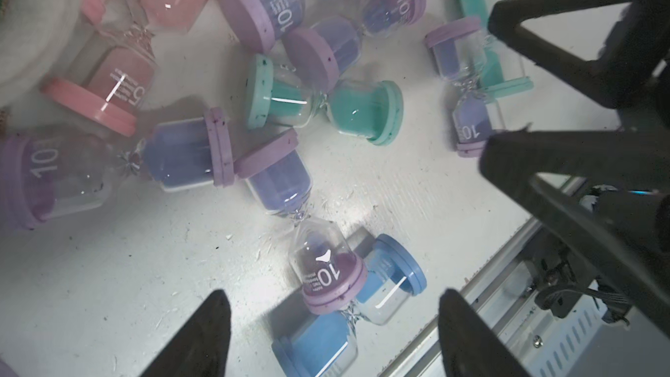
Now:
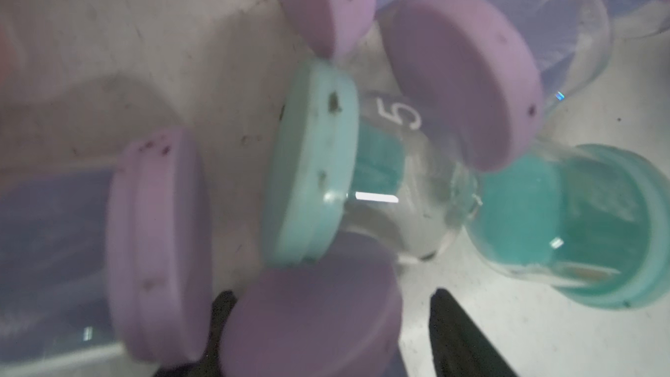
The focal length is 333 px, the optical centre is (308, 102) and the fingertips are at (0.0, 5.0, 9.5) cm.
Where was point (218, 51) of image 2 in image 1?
[224, 59]
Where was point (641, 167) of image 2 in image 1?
[391, 86]
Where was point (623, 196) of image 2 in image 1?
[379, 97]
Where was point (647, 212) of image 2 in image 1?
[388, 102]
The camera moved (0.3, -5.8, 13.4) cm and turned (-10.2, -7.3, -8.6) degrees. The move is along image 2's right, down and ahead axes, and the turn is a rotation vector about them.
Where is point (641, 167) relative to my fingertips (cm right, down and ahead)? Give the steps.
In image 1: (391, 86)
Lens distortion: small
Corrected for the turn = (391, 86) rotated by (10.2, 7.3, 8.6) degrees = (446, 41)
Shift in x = 446 - 641 = -195 px
Pixels from centre = 446 - 308 = 138 px
Depth = (focal length * move right - pixels from centre * move ahead) / shift = (333 * 0.3 - 138 * 13.4) / (-195) = (99.9 - 1849.2) / (-195) = -1749.3 / (-195) = 9.0 cm
Right of the camera: about 9.0 cm
Down from the camera: about 1.6 cm
Offset = (right, down, depth) - fingertips = (9.0, 1.6, 9.0) - (0.0, 5.0, 9.5) = (9.0, -3.4, -0.5) cm
If I closed now, would that point be between the fingertips? no
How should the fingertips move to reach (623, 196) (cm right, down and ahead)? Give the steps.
In image 1: (379, 97)
Lens distortion: small
Corrected for the turn = (379, 97) rotated by (10.2, 7.3, 8.6) degrees = (431, 50)
Shift in x = 431 - 623 = -192 px
Pixels from centre = 431 - 308 = 123 px
Depth = (focal length * move right - pixels from centre * move ahead) / shift = (333 * 0.3 - 123 * 13.4) / (-192) = (99.9 - 1648.2) / (-192) = -1548.3 / (-192) = 8.1 cm
Right of the camera: about 7.6 cm
Down from the camera: about 2.1 cm
Offset = (right, down, depth) - fingertips = (7.6, 2.1, 8.1) - (0.0, 5.0, 9.5) = (7.6, -2.9, -1.4) cm
If I closed now, would that point be between the fingertips? no
